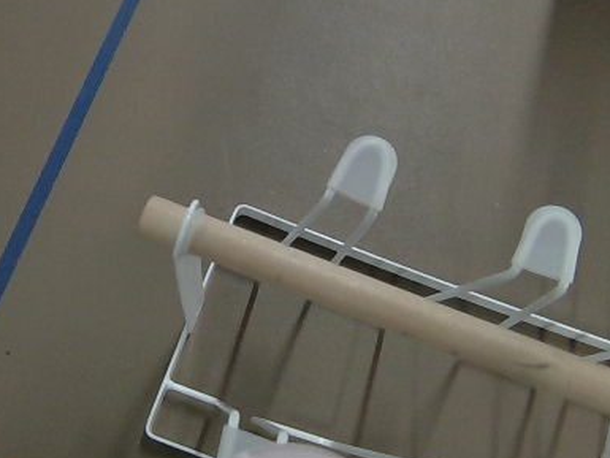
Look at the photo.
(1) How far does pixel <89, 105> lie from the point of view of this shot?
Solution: 0.424 m
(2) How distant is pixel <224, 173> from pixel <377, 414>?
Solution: 0.157 m
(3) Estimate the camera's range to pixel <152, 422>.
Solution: 0.373 m
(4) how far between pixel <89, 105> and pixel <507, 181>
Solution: 0.250 m
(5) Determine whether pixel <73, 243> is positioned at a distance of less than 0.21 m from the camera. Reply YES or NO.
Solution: NO
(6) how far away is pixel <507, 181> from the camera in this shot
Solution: 0.439 m
